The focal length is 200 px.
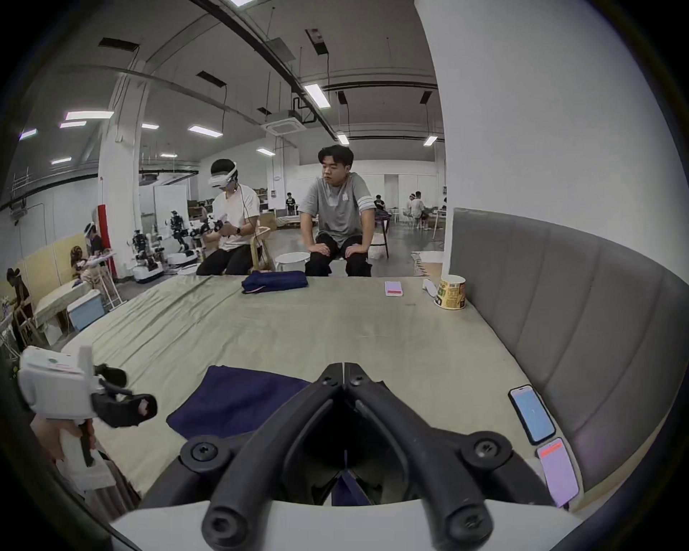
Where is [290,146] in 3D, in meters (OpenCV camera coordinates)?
(-2.242, -5.433, 7.245)

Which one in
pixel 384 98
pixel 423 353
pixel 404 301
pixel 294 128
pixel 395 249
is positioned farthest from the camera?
pixel 384 98

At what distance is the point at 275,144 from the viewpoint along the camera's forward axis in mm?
7235

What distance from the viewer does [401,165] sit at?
696.9 centimetres

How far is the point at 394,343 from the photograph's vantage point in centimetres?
56.0

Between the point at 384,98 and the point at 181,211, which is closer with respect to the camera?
the point at 181,211

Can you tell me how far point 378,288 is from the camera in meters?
0.935

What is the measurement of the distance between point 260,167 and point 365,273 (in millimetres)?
8643

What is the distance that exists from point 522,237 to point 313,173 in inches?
329.00

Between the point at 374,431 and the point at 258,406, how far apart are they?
1.305ft

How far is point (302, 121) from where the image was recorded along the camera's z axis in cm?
473.5

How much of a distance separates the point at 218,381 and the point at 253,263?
1.121 m

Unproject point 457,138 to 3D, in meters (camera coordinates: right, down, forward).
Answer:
(0.693, -0.849, 0.948)

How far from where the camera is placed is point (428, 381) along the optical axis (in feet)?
1.364

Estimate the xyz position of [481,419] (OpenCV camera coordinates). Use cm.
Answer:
(28.0, 29.2, 28.7)

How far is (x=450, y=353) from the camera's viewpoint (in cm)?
49.3

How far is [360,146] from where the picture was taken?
6.976 metres

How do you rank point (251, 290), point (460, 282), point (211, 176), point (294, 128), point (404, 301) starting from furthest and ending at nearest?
point (294, 128)
point (211, 176)
point (251, 290)
point (404, 301)
point (460, 282)

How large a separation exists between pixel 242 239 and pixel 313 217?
58.9 cm

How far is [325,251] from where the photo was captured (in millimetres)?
1316

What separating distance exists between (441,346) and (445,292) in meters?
0.260

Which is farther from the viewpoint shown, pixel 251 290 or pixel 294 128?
pixel 294 128

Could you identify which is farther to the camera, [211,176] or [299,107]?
[299,107]
